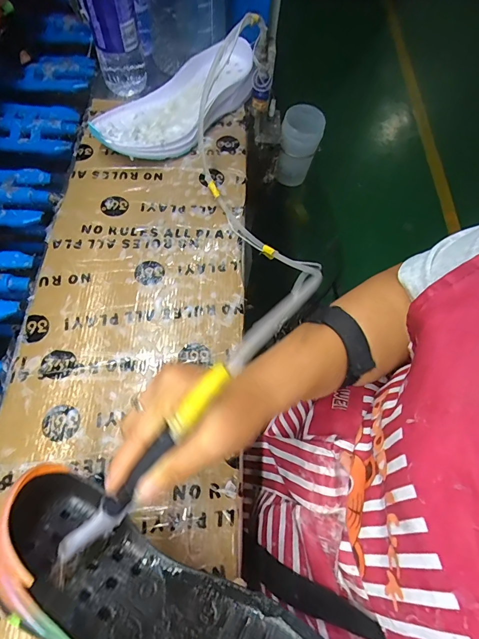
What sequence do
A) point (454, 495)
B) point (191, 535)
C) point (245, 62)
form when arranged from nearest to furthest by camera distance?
point (454, 495), point (191, 535), point (245, 62)

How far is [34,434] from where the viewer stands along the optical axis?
343 millimetres

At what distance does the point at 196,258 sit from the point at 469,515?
1.158 ft

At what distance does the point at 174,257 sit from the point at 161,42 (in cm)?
35.8

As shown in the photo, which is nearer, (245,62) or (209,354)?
(209,354)

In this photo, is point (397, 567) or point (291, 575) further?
point (291, 575)

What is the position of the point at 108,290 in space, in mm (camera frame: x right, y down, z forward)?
(-148, -33, 413)

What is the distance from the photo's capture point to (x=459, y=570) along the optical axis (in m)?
0.178

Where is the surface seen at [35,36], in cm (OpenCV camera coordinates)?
(-39.0, -53.9, 69.7)

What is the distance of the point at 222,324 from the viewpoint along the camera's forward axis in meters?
0.406

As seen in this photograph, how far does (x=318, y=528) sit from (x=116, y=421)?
209 millimetres

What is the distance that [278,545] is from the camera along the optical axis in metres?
0.357

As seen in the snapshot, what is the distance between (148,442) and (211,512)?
0.478 feet

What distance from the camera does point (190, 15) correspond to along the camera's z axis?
20.44 inches

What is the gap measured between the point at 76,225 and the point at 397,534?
17.56 inches

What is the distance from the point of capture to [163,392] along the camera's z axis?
226mm

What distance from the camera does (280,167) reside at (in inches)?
27.91

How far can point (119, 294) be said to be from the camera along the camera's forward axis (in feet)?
1.353

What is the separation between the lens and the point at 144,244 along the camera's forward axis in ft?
1.455

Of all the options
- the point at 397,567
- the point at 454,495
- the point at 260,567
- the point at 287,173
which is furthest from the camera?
the point at 287,173

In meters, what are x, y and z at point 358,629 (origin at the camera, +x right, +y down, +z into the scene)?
(0.096, 0.250, 0.295)

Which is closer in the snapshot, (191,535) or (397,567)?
(397,567)

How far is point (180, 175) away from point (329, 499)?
43.3cm
